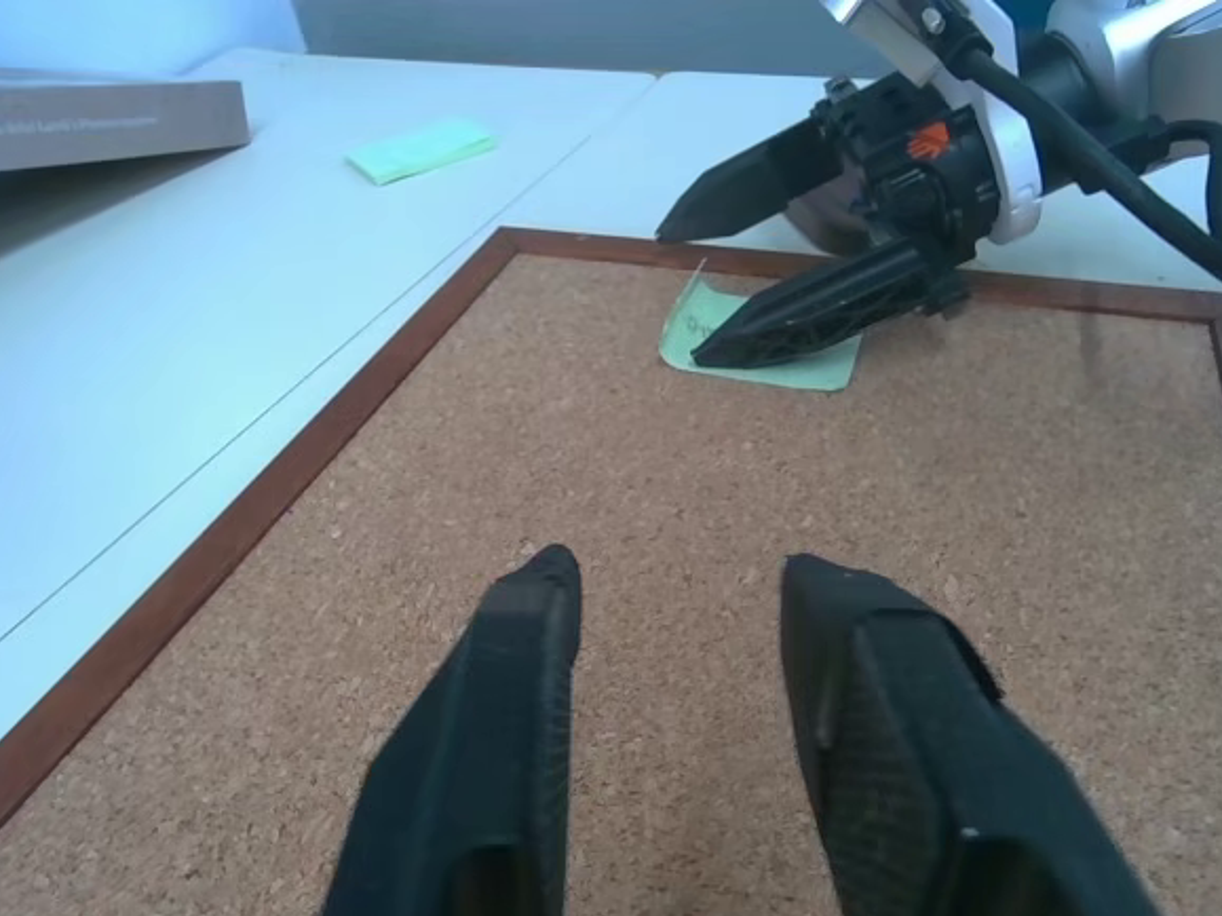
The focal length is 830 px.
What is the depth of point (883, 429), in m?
0.250
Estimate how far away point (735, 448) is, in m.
0.249
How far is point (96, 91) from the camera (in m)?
0.444
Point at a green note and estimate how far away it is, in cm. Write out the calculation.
Location: (446, 142)
Opposite edges: (359, 170), (485, 128)
Apparent size = sqrt((485 - 359)^2 + (170 - 128)^2) = 133 px
Physical size ≈ 8.1 cm
Distance from the camera = focal length * physical size / apparent size = 830 * 8.1 / 133 = 50.5 cm
